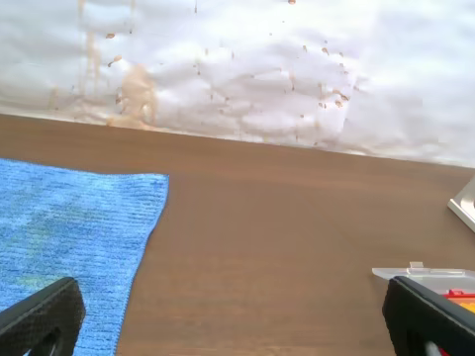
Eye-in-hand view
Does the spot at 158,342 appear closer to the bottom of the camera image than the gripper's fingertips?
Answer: Yes
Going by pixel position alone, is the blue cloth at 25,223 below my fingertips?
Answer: No
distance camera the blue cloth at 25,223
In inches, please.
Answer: ~13.5 in
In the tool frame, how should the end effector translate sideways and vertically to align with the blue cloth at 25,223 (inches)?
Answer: Left 9.1 in, then down 4.8 in
